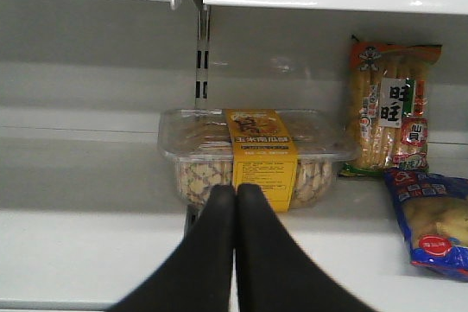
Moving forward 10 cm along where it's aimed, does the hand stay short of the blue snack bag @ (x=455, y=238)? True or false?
True
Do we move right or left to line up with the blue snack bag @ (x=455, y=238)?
Right
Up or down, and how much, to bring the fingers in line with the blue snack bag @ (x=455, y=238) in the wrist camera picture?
20.6 cm down
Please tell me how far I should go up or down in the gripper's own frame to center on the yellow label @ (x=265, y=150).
14.4 cm down
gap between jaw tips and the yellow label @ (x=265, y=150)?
~35.9 cm
